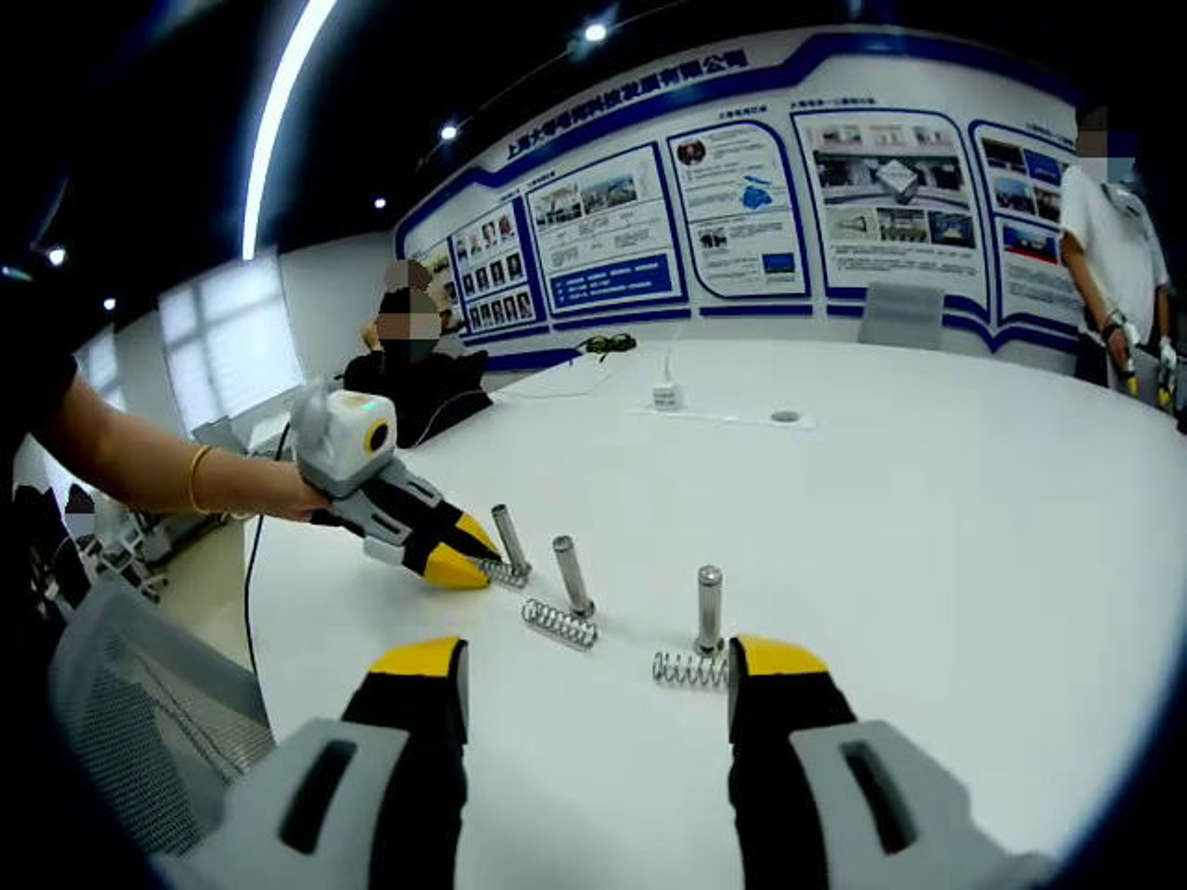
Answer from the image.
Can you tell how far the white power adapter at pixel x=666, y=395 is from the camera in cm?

Around 54.1 centimeters

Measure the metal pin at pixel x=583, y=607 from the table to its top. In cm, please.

Around 5.6 centimeters

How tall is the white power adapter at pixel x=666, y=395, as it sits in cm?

Around 3.9 centimeters

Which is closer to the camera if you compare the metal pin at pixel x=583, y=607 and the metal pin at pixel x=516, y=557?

The metal pin at pixel x=583, y=607

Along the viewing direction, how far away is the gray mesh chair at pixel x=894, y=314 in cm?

Around 120.9 centimeters

